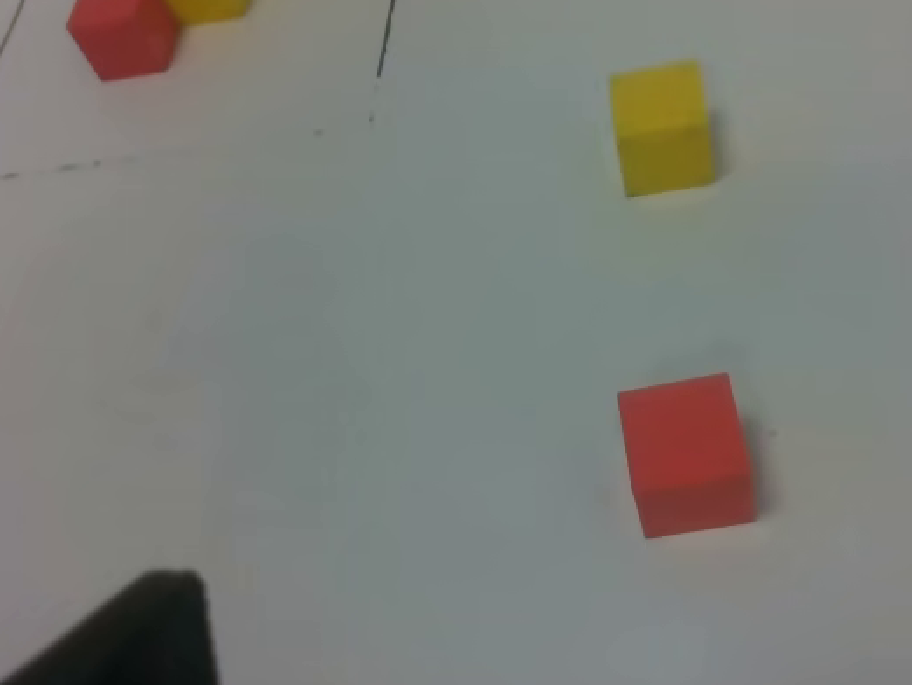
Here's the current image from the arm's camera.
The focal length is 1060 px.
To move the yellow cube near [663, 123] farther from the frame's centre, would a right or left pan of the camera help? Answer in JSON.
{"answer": "left"}
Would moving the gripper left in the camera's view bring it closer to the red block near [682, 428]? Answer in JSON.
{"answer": "no"}
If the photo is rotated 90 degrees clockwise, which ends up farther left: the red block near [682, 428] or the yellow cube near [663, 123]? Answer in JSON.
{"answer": "the red block"}
